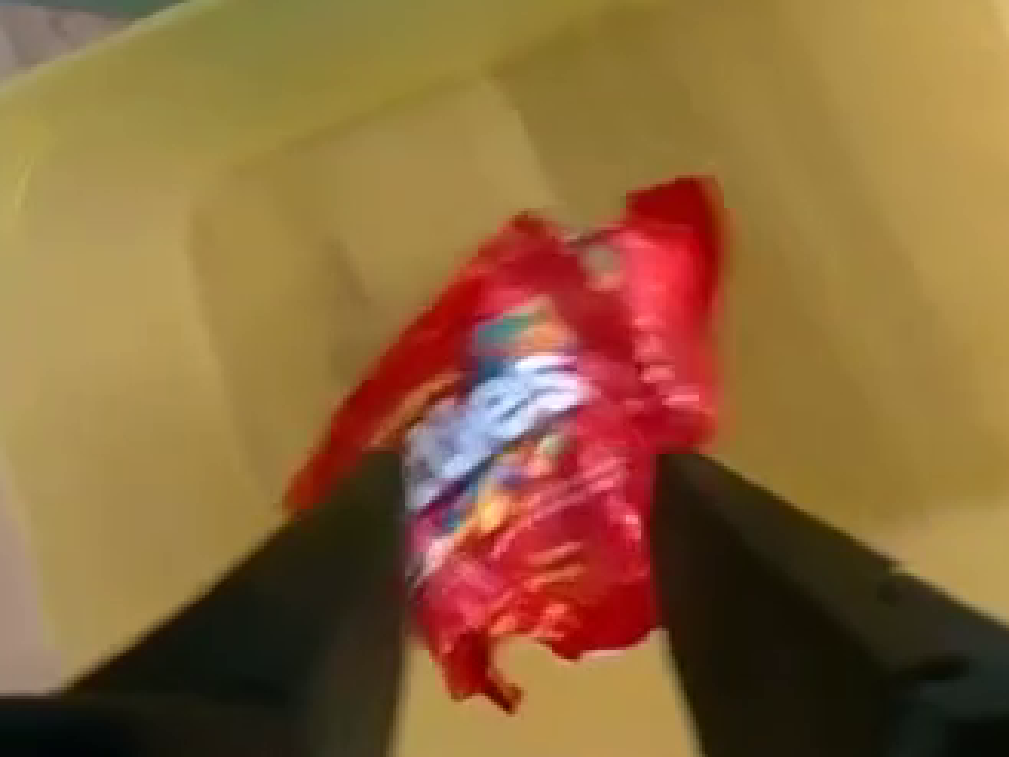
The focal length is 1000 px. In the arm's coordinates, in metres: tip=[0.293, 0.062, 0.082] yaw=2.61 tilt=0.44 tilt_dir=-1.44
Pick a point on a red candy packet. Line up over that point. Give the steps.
Red candy packet: pixel (538, 424)
Where the gripper would land: (602, 431)
Offset right in the picture ≈ -0.009 m
Offset up in the picture ≈ 0.001 m
Picture right, in the arm's axes = (cos(yaw), sin(yaw)) = (cos(2.61), sin(2.61)) = (-0.862, 0.507)
Picture up, in the arm's axes = (-sin(yaw), cos(yaw)) = (-0.507, -0.862)
Move = offset right × picture right + offset up × picture up = -0.009 × (-0.862, 0.507) + 0.001 × (-0.507, -0.862) = (0.007, -0.005) m
New position = tip + move = (0.293, 0.062) + (0.007, -0.005) = (0.300, 0.057) m
Distance to move = √(0.007² + (-0.005)²) = 0.009 m
Lined up before the move (within 0.02 m)? 0.009 < 0.02, so yes
